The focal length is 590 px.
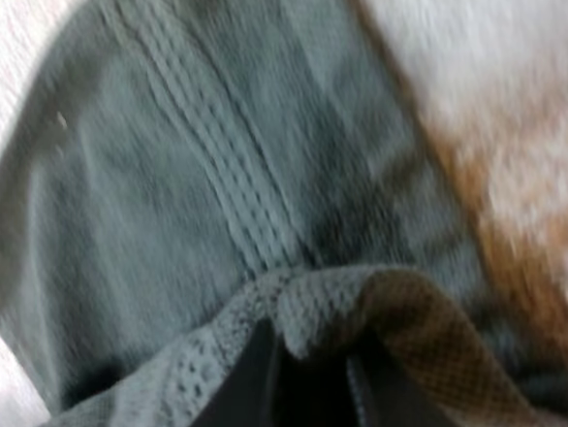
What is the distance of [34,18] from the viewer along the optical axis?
0.736ft

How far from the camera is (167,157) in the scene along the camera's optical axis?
0.162 meters

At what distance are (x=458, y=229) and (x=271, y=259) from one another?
0.047 meters

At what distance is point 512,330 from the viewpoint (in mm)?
113

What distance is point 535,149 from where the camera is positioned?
0.127 m

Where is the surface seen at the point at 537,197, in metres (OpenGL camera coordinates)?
(0.055, 0.003, -0.128)

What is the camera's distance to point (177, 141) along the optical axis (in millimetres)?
157

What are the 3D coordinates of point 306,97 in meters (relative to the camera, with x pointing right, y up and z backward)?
(0.005, 0.025, -0.131)

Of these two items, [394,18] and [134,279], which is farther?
[134,279]

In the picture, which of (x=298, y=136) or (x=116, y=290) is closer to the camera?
(x=298, y=136)

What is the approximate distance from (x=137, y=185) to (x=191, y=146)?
1.16 inches

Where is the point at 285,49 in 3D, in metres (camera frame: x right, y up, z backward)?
(0.000, 0.036, -0.132)

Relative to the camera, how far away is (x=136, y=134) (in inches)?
6.61

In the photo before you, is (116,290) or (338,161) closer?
(338,161)

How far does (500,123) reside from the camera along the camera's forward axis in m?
0.130

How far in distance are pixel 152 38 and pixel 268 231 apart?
2.30 inches

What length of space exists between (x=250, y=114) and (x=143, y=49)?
0.122 ft

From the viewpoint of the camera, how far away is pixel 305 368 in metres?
0.078

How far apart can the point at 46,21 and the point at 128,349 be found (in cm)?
12.2

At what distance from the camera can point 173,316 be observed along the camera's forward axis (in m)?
0.178

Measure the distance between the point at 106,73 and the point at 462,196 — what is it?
0.104m
